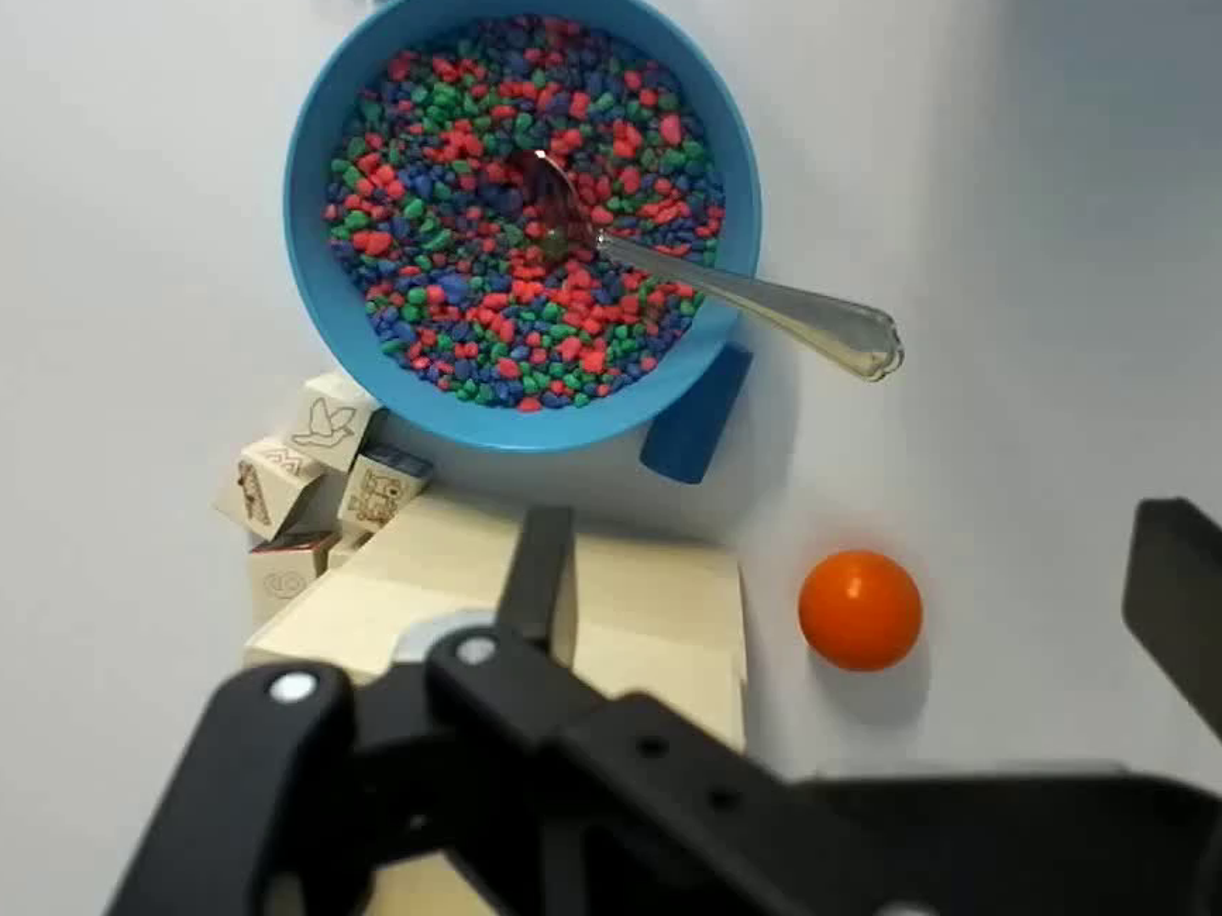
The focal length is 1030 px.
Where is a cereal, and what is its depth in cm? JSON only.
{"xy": [440, 289], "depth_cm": 41.4}
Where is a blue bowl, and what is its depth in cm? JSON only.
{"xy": [309, 206], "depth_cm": 39.9}
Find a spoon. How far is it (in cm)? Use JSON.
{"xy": [743, 292], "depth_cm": 35.4}
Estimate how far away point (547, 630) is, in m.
0.126
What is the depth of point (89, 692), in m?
0.502
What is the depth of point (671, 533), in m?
0.471
